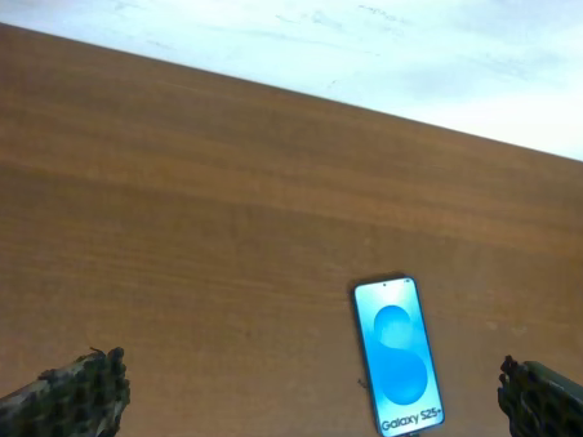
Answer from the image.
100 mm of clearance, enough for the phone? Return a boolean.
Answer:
true
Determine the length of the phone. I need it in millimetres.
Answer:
Looks like 156 mm.
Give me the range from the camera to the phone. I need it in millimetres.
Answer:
455 mm or so.
